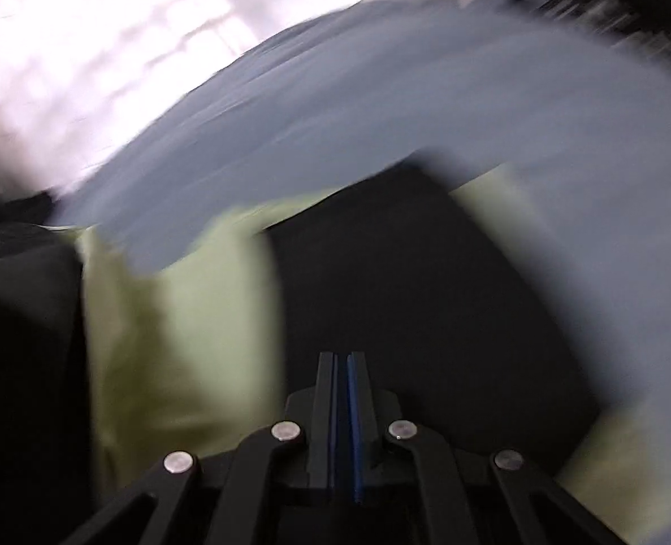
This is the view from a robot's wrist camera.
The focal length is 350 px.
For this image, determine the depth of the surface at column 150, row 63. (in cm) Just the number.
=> 90.1
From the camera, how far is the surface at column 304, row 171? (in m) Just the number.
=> 0.326
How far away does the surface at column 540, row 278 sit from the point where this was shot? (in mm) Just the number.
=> 163
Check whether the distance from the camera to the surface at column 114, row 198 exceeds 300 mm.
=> yes
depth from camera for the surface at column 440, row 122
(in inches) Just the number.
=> 11.3
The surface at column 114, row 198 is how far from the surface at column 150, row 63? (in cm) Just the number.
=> 65.9
